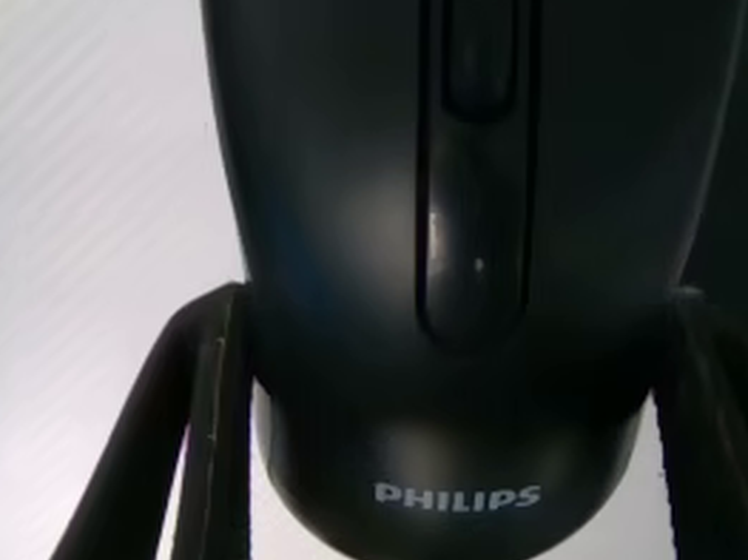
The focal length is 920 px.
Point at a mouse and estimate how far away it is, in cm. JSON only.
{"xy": [476, 1], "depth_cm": 8.8}
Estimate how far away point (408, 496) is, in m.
0.112
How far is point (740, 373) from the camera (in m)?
0.103
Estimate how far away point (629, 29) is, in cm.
9.1
